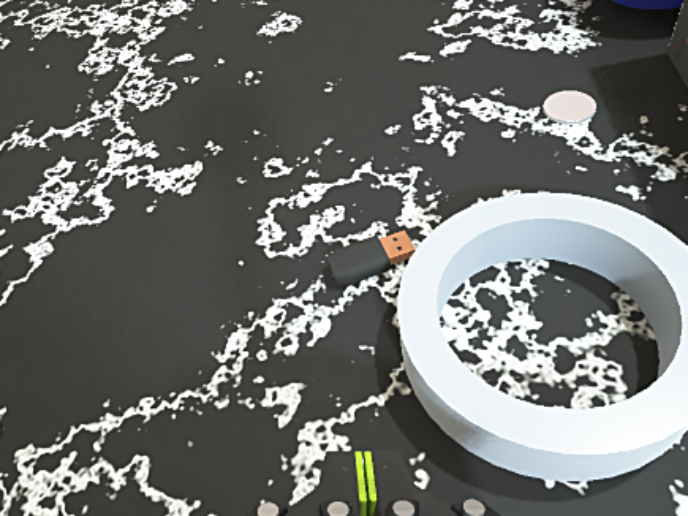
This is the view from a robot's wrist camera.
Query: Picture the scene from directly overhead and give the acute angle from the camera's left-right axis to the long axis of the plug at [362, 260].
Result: 19 deg
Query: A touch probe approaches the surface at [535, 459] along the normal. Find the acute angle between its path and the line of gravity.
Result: 90 deg
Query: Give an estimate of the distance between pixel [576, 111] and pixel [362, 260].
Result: 14 cm
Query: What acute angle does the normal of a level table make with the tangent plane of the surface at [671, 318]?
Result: 0 deg
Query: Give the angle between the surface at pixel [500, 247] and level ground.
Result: 90 deg
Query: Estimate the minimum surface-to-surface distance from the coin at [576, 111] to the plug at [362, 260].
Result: 10 cm
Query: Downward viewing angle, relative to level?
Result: 50 deg
